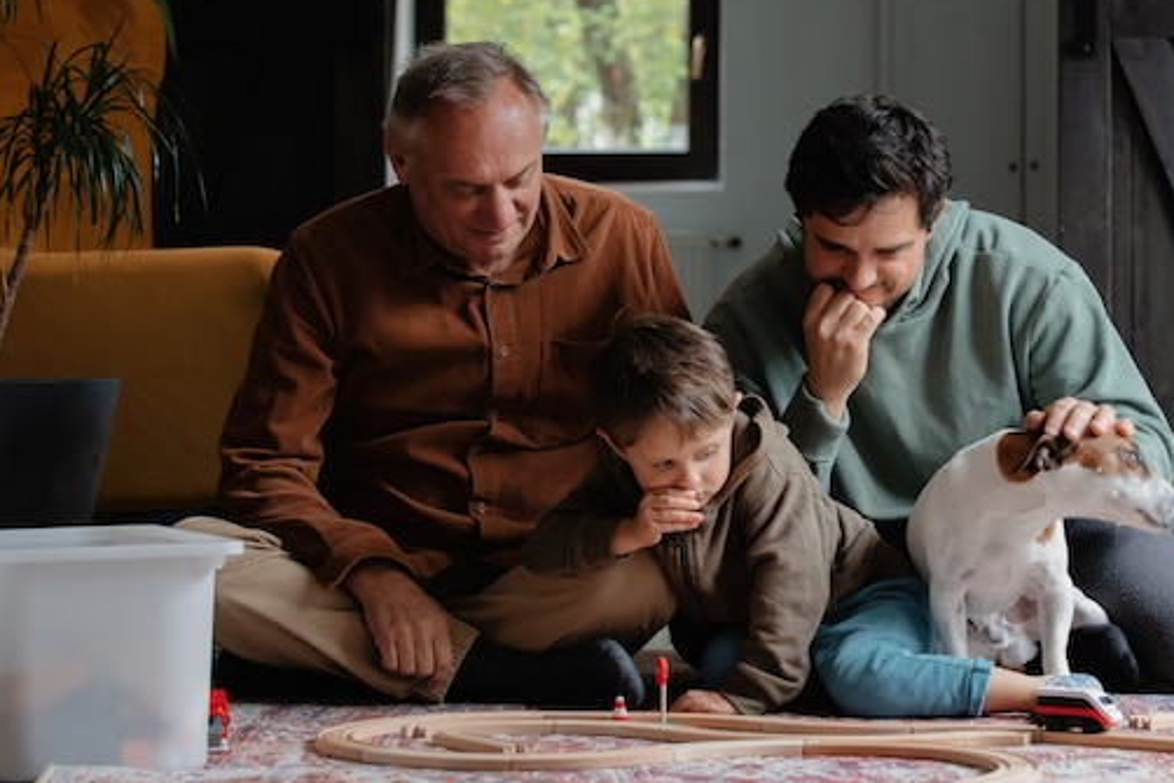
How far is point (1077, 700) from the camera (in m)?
2.18
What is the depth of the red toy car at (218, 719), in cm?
215.8
